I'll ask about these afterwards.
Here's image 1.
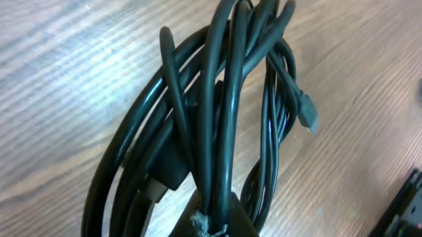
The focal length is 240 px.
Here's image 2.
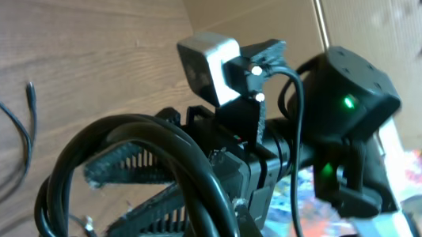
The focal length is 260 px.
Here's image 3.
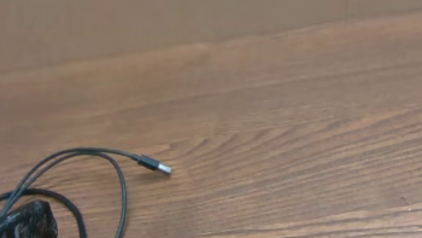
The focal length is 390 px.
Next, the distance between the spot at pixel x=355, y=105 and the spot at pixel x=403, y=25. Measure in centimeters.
21.7 cm
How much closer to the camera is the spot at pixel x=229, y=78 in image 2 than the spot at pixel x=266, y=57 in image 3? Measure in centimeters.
37.2 cm
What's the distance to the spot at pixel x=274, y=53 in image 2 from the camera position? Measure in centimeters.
16.5 cm
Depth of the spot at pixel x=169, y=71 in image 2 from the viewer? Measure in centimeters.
77.4 cm
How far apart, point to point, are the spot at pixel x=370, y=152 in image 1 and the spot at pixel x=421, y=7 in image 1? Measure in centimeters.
36.4 cm
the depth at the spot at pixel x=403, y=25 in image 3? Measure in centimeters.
53.4 cm
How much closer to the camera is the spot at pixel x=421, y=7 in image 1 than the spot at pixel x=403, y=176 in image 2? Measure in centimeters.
35.3 cm
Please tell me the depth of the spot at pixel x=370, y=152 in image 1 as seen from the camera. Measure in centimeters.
40.1 cm
